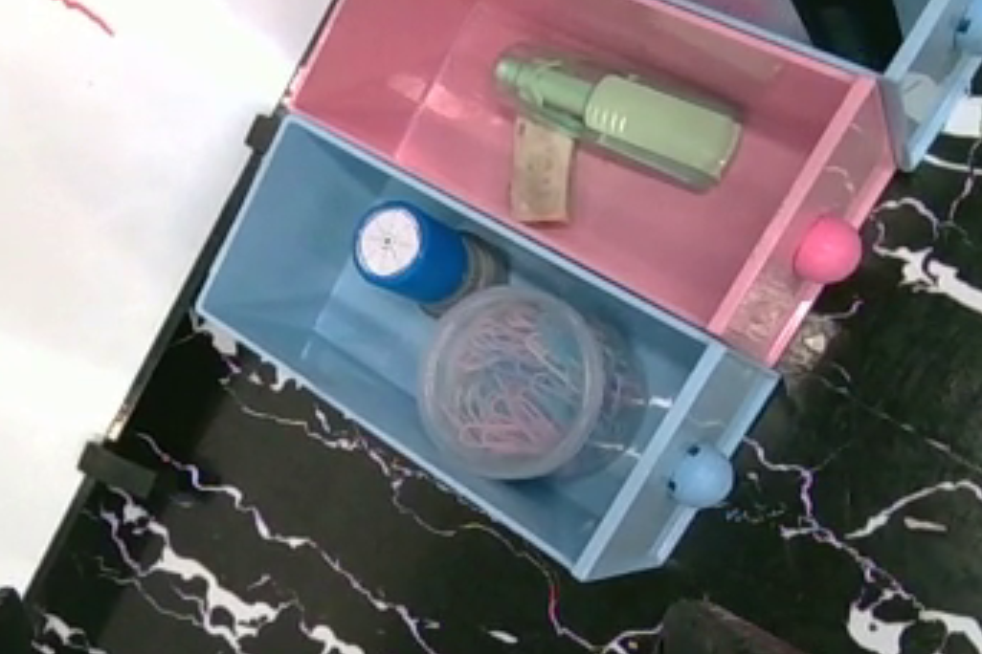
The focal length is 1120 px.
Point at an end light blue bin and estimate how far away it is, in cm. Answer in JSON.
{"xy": [285, 291], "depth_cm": 41.5}
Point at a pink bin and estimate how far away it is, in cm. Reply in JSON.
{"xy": [785, 219], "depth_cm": 28.7}
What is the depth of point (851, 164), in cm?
30.4
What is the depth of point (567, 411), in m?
0.343
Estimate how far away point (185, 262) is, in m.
0.442
